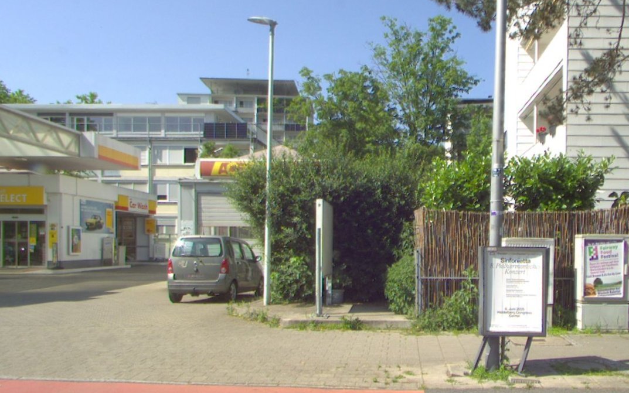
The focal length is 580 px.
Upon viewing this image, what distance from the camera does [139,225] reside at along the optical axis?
38.7 metres

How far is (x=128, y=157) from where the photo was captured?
100ft

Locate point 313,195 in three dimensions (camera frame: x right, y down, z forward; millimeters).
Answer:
(17, -1, 11186)

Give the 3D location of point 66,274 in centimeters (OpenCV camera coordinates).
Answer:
(-1031, 323, 2573)

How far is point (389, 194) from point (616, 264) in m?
4.72

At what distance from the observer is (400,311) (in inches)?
377

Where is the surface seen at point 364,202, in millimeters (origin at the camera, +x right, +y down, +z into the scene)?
(1013, 116, 11526)

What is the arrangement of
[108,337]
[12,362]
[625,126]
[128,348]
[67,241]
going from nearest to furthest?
1. [12,362]
2. [128,348]
3. [108,337]
4. [625,126]
5. [67,241]

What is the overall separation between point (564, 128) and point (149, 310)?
10788mm

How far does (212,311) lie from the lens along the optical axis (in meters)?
12.0

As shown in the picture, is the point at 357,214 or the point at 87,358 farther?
the point at 357,214

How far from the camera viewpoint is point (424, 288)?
898 centimetres

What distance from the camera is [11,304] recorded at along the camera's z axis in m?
13.4

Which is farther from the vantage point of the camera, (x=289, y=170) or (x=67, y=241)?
(x=67, y=241)

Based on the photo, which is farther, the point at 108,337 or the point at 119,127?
the point at 119,127

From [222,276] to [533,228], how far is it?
26.2 ft

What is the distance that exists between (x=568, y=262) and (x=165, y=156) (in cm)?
4213

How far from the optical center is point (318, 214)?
11442 millimetres

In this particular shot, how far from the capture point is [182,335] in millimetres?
8718

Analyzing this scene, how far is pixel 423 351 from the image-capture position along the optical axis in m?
7.34

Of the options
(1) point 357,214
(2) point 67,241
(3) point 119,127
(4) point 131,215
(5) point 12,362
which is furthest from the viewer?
(3) point 119,127

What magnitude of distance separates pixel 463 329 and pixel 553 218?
224cm

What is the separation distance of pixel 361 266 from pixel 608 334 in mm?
4944
